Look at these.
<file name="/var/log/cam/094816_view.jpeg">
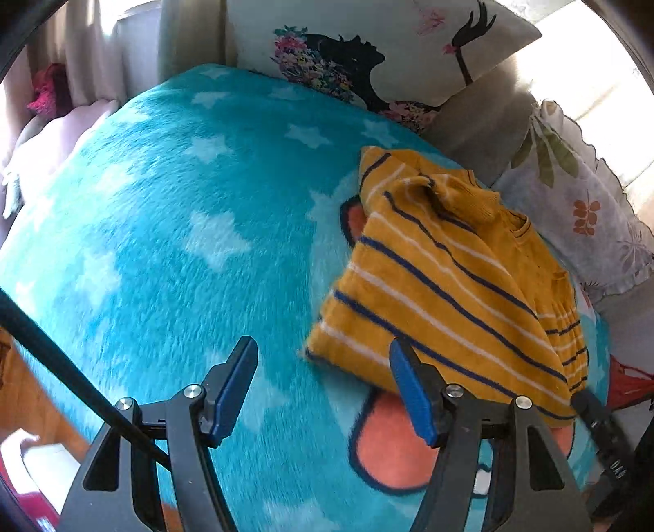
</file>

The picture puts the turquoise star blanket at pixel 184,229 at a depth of 181 millimetres.
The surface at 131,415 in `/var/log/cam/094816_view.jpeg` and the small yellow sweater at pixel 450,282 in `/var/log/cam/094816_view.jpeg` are 203 millimetres apart.
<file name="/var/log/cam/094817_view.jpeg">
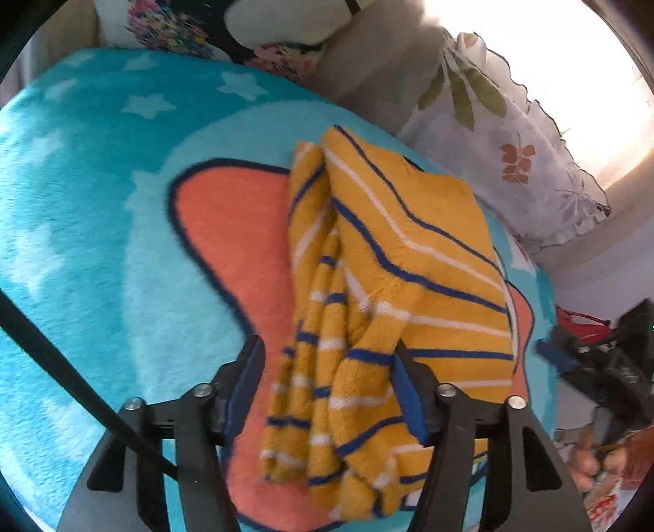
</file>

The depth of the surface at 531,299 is 370 millimetres.
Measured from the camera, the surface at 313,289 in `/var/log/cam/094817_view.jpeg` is 136 millimetres away.
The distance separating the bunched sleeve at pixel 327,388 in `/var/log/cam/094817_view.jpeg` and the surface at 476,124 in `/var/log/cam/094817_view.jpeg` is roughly 350 millimetres.
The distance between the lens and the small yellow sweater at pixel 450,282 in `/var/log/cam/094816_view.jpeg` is 175 millimetres.
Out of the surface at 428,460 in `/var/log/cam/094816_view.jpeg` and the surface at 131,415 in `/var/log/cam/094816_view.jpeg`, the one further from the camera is the surface at 428,460 in `/var/log/cam/094816_view.jpeg`.
